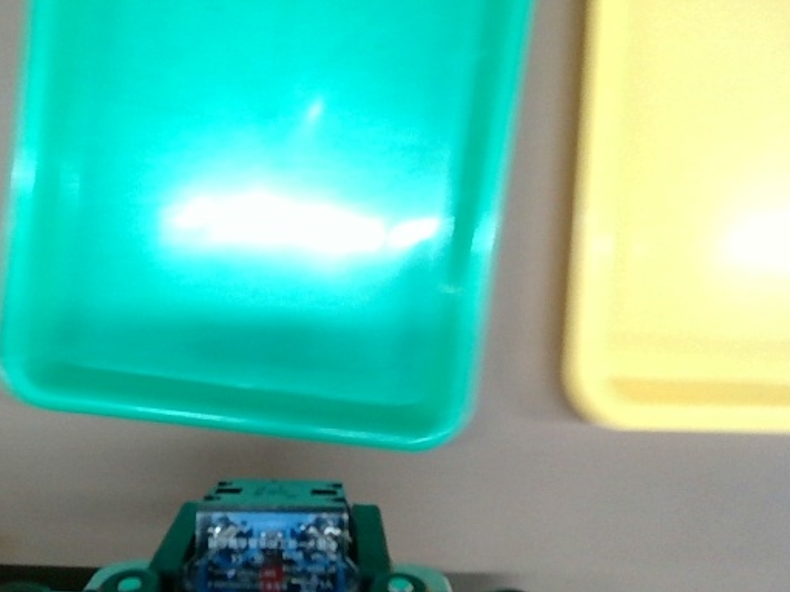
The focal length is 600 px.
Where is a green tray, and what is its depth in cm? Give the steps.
Location: (266, 134)
Endpoints: (18, 151), (501, 203)
Size in the image = sqrt((501 - 18)^2 + (203 - 151)^2) = 486 px
Real size ≈ 25.1 cm
Depth = focal length * real size / size in the image = 600 * 25.1 / 486 = 31.0 cm
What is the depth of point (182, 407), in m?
0.317
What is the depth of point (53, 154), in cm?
31.1
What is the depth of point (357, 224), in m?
0.338
